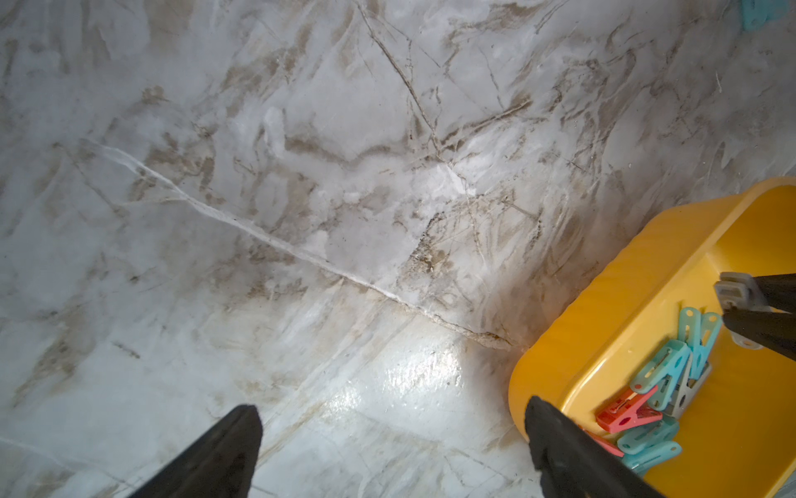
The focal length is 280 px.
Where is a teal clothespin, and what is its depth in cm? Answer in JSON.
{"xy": [645, 436], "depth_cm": 22.9}
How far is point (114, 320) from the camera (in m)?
0.169
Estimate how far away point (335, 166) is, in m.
0.185
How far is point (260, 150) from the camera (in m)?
0.177
